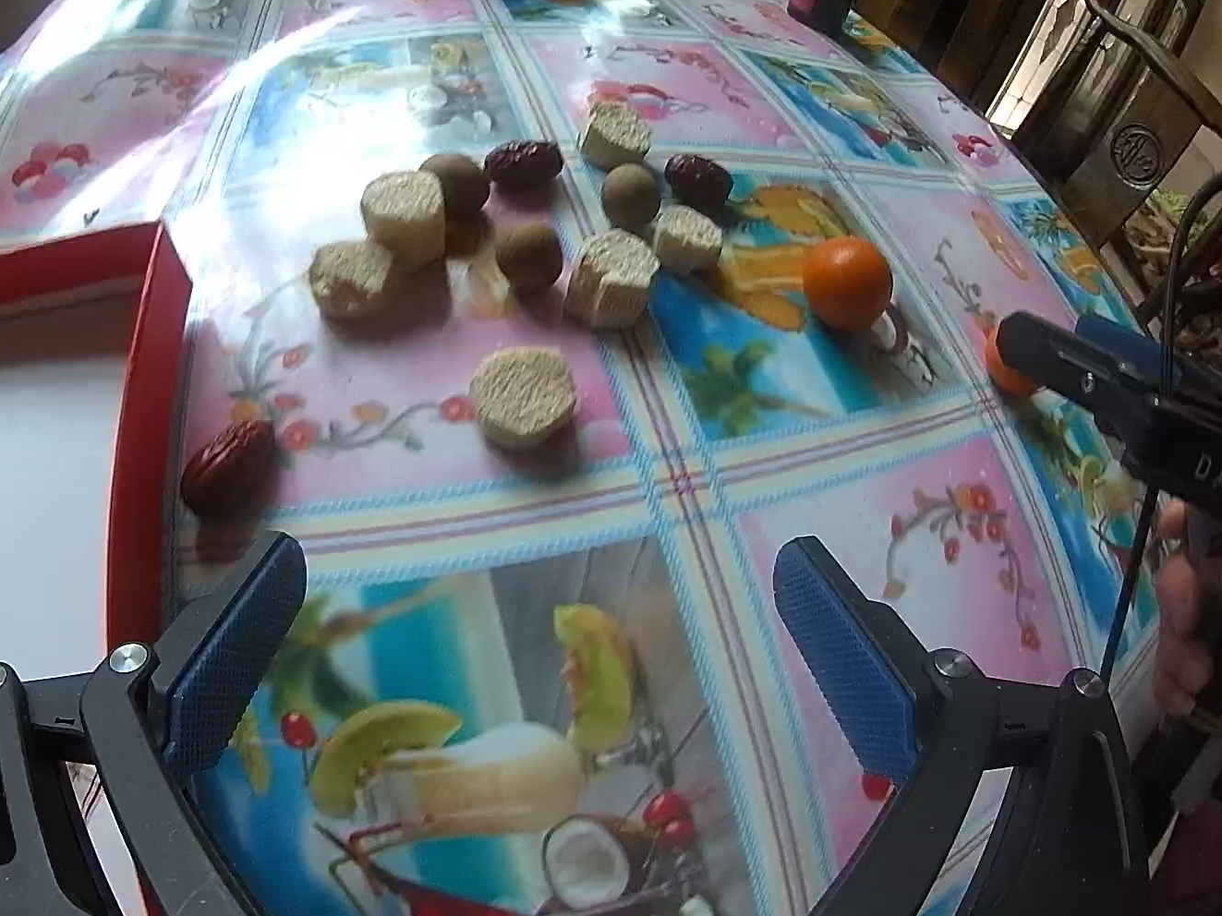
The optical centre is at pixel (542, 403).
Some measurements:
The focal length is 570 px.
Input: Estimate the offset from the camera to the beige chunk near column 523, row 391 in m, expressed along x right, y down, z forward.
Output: -0.004, 0.001, 0.145
